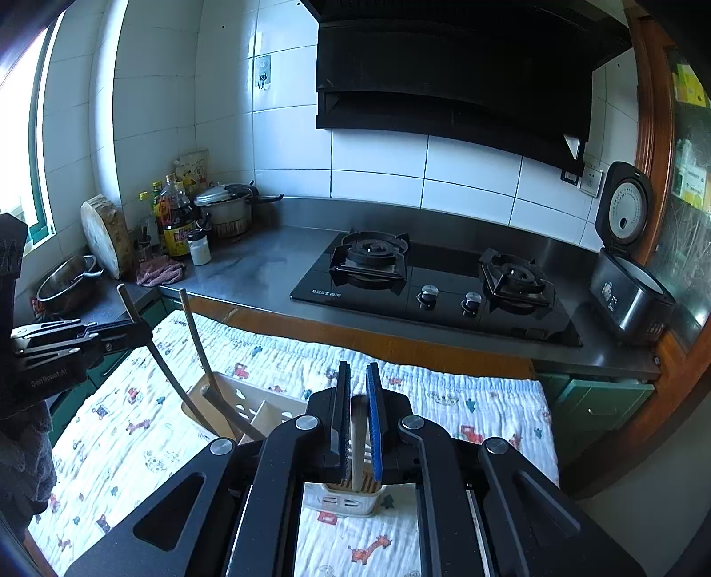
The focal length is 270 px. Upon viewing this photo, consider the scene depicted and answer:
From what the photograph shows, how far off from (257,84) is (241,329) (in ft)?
3.021

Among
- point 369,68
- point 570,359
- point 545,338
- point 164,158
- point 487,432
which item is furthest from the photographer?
point 164,158

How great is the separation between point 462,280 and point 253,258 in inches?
24.68

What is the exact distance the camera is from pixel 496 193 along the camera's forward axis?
79.0 cm

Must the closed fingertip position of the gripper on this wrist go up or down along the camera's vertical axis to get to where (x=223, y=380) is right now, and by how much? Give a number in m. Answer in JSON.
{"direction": "down", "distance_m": 0.041}

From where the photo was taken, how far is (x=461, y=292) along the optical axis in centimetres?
67.9

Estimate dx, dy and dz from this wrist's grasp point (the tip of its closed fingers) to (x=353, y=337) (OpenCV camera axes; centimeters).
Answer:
(-0.3, 2.9, 38.2)

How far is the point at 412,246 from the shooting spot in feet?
2.963

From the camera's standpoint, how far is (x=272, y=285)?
67.8 cm

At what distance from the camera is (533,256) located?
836 millimetres

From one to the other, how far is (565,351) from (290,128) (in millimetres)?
1099

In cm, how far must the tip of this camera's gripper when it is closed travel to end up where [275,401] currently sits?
14.1

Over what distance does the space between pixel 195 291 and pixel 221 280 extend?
0.080 m

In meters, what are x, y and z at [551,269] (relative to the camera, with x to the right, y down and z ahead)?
(0.739, -0.124, 0.831)

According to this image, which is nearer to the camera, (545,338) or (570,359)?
(570,359)

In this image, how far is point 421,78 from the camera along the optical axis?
57.5 cm

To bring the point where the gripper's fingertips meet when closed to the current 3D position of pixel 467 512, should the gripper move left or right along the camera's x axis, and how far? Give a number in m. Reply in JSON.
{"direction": "right", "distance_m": 0.024}

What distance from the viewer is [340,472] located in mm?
66

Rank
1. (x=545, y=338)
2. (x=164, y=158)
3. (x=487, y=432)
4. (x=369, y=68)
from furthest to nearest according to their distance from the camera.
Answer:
1. (x=164, y=158)
2. (x=369, y=68)
3. (x=545, y=338)
4. (x=487, y=432)

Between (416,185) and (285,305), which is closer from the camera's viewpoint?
(285,305)

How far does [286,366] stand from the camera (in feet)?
1.434

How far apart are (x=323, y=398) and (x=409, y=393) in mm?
339

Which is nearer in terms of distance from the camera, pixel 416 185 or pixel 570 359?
pixel 570 359

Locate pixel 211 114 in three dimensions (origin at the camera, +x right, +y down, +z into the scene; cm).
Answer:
(-60.5, -79.7, 83.6)

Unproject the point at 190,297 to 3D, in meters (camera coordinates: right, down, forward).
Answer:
(-0.422, -0.013, 0.617)

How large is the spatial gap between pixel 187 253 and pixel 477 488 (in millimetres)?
972

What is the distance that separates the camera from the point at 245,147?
0.904 metres
